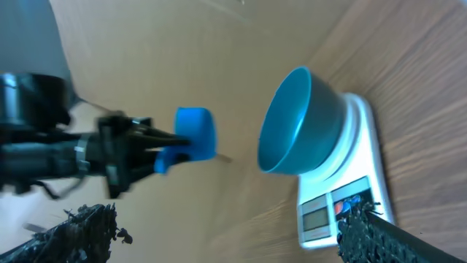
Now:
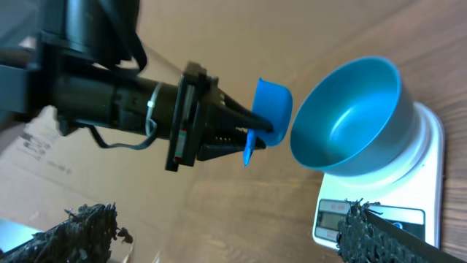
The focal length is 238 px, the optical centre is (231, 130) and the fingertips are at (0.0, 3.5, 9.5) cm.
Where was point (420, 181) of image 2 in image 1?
[360, 154]
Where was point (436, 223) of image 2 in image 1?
[381, 183]
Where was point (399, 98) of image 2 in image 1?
[311, 89]
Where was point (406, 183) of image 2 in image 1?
[351, 161]
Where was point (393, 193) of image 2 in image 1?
[345, 174]
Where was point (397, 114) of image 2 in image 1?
[315, 102]
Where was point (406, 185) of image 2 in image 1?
[351, 163]
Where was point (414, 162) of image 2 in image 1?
[350, 141]
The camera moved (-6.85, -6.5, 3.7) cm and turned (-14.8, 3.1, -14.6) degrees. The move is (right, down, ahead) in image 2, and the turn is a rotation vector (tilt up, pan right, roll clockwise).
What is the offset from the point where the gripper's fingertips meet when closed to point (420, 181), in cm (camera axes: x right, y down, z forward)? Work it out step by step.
Match in image 1: (360, 154)
Lens distortion: small
With the camera's turn undone = (360, 154) rotated by (14.8, -3.1, 14.6) degrees = (341, 122)
Disparity in x = 341 − 420 = -79 px
Pixels from centre = 341 − 231 = 110 px
Depth = (focal length × move right − pixels from centre × move ahead) / disparity = (238 × (-6.85) − 110 × 3.7) / (-79) = (-1630.3 − 407) / (-79) = -2037.3 / (-79) = 25.8 cm
Right of the camera ≈ 20.8 cm
Down from the camera ≈ 5.6 cm
From the fingertips = (right, down, depth) − fingertips = (20.8, 5.6, 25.8) − (0.0, 3.5, 9.5) = (20.8, 2.1, 16.3) cm
Would closing now pinch that exact spot? no
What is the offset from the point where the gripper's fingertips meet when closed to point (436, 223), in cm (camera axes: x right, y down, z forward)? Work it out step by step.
Match in image 1: (381, 183)
Lens distortion: small
With the camera's turn undone = (381, 183) rotated by (14.8, -3.1, 14.6) degrees = (349, 152)
Disparity in x = 349 − 436 = -87 px
Pixels from centre = 349 − 231 = 118 px
Depth = (focal length × move right − pixels from centre × move ahead) / disparity = (238 × (-6.85) − 118 × 3.7) / (-87) = (-1630.3 − 436.6) / (-87) = -2066.9 / (-87) = 23.8 cm
Right of the camera ≈ 20.8 cm
Down from the camera ≈ 9.4 cm
From the fingertips = (right, down, depth) − fingertips = (20.8, 9.4, 23.8) − (0.0, 3.5, 9.5) = (20.8, 5.9, 14.3) cm
Would closing now pinch that exact spot? no
